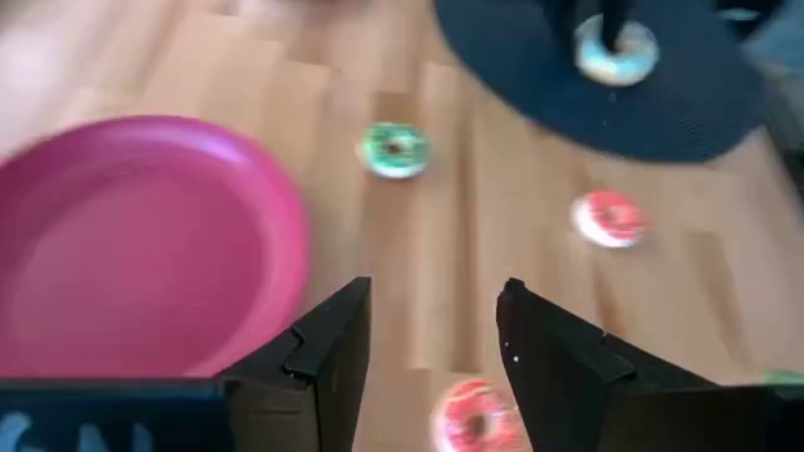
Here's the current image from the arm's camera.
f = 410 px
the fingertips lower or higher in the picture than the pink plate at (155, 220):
lower
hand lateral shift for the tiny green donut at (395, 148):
0.018 meters left
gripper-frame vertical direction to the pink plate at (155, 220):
down
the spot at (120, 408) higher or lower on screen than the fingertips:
lower
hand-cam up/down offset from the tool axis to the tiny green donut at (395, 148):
0.007 meters up
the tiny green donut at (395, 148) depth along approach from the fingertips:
0.216 meters
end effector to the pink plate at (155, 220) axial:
0.151 meters
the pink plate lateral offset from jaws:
0.173 meters left
